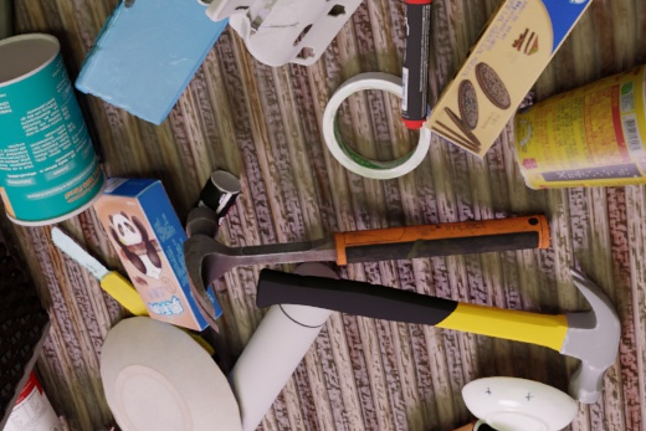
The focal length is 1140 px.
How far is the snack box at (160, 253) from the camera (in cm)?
108.7
